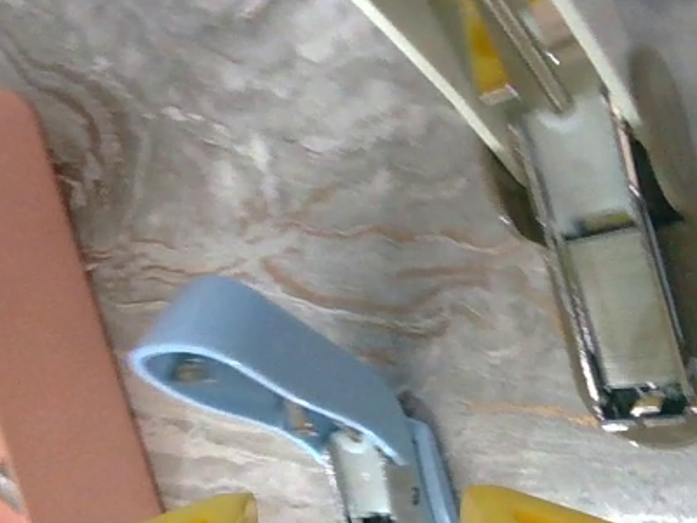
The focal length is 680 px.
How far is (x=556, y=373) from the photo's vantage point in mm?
135

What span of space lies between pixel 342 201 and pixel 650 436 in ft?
0.265

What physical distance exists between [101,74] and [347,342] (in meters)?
0.109

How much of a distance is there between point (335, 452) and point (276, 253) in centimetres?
5.1

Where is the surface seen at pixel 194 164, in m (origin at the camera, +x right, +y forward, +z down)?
(-0.041, 0.183, -0.026)

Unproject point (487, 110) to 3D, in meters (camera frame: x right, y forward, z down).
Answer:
(0.021, 0.103, -0.023)

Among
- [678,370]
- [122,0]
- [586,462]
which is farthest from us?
[122,0]

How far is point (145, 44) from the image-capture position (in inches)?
7.32

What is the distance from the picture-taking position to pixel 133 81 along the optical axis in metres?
0.191

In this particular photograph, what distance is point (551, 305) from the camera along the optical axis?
0.436 feet

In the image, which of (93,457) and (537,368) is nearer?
(537,368)

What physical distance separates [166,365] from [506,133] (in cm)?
7.0

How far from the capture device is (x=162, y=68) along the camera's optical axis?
7.25 inches

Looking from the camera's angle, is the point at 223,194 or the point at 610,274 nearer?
the point at 610,274

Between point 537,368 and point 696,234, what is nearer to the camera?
point 696,234

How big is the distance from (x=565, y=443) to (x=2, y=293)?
15.2cm

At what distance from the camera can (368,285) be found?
157 millimetres

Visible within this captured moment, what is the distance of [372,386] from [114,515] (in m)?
0.107

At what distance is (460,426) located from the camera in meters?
0.149

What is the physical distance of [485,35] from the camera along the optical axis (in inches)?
3.75

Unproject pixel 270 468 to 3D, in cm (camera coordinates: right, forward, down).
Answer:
(-2.1, 18.6, 5.7)

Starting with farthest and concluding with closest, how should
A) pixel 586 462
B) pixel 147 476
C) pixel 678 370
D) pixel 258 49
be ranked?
pixel 147 476, pixel 258 49, pixel 586 462, pixel 678 370

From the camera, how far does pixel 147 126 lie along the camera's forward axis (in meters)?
0.191
